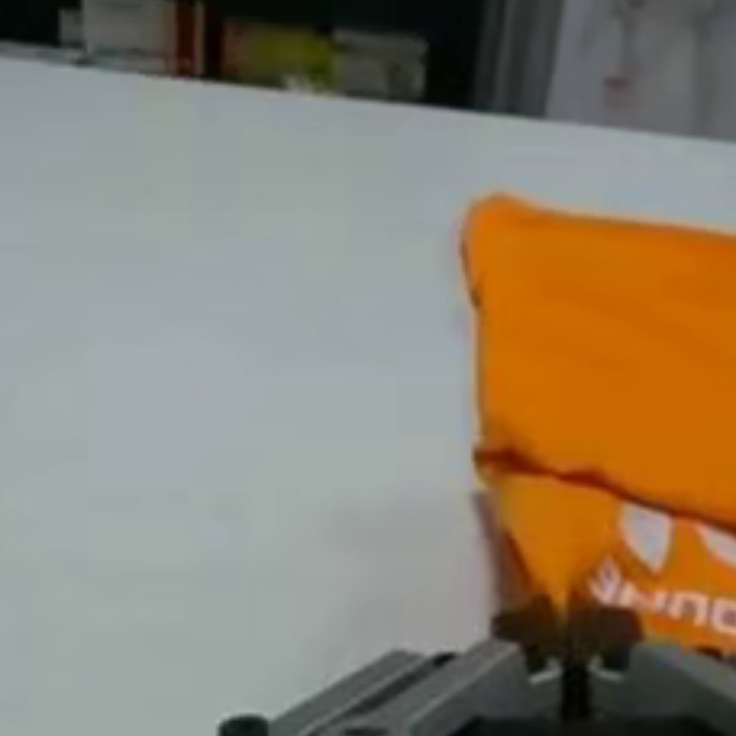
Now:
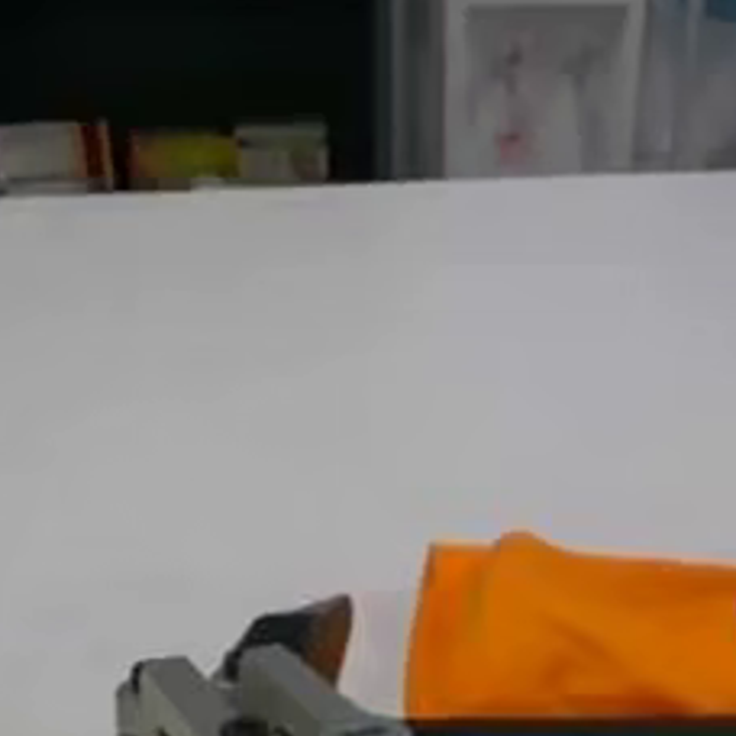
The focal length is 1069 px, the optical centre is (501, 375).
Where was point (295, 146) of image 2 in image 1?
[393, 59]
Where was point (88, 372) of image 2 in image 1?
[177, 284]
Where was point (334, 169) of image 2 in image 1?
[430, 89]
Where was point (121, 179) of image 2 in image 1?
[210, 66]
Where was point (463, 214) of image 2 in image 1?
[595, 165]
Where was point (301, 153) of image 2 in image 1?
[399, 67]
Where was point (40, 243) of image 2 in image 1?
[136, 126]
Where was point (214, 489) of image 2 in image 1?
[310, 448]
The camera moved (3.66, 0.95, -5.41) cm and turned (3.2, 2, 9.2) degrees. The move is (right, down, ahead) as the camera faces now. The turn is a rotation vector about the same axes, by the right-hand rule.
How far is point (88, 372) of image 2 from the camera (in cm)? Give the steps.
Match in image 1: (177, 284)
Lens distortion: small
With the camera's turn undone = (177, 284) rotated by (-3.2, -2, -9.2) degrees = (131, 399)
Shift in x = 131 - 88 = 43 px
Pixels from centre = 131 - 501 = -370 px
Depth = (focal length · move right - pixels from centre · move ahead) / shift = (1069 · 3.66 - (-370) · (-5.41)) / 43 = (3912.54 - 2001.7) / 43 = 1910.84 / 43 = 44.4 cm
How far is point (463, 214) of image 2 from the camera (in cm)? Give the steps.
Match in image 1: (595, 165)
Lens distortion: small
With the camera's turn undone = (595, 165) rotated by (-3.2, -2, -9.2) degrees = (527, 217)
Shift in x = 527 - 463 = 64 px
Pixels from centre = 527 - 501 = 26 px
Depth = (focal length · move right - pixels from centre · move ahead) / shift = (1069 · 3.66 - 26 · (-5.41)) / 64 = (3912.54 - (-140.66)) / 64 = 4053.2 / 64 = 63.3 cm
